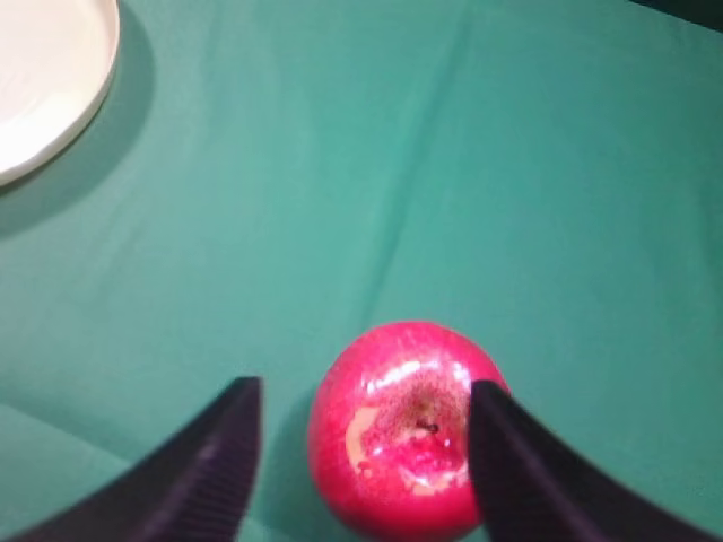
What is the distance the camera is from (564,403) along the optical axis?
0.257 m

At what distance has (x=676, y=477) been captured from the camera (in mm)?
249

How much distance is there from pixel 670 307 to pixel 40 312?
297 mm

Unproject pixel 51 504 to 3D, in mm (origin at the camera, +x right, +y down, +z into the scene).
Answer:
(-124, 96, 227)

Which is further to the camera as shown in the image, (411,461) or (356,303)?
(356,303)

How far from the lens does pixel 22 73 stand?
0.990ft

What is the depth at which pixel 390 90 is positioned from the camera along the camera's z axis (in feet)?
1.041

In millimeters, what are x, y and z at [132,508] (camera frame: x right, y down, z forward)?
(-30, 32, 74)

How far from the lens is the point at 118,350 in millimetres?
252

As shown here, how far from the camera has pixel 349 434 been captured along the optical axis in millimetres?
181

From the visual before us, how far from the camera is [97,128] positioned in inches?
11.62

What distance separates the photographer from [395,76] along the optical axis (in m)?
0.321

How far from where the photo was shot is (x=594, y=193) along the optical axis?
0.990 feet

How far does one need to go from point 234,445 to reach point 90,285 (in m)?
0.193

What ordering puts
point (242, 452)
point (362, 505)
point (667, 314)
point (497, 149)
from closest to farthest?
point (242, 452) → point (362, 505) → point (667, 314) → point (497, 149)

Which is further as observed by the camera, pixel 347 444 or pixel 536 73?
pixel 536 73

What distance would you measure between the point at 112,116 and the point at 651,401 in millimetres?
300

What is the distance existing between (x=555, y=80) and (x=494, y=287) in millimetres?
137

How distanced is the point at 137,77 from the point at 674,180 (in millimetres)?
296

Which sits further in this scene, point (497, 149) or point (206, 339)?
point (497, 149)

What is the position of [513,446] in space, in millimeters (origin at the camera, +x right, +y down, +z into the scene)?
(25, 30, 92)

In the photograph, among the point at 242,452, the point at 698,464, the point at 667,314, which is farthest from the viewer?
the point at 667,314

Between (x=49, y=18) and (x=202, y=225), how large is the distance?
0.510 ft
